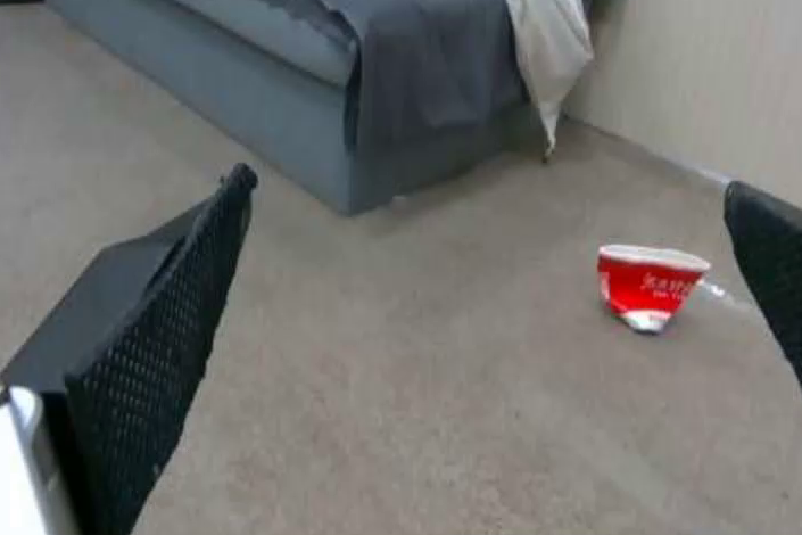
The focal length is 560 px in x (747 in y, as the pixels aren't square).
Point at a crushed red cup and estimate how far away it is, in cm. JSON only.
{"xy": [648, 285], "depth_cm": 75.9}
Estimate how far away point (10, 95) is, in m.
1.147
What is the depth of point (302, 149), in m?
0.948
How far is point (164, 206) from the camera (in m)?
0.894
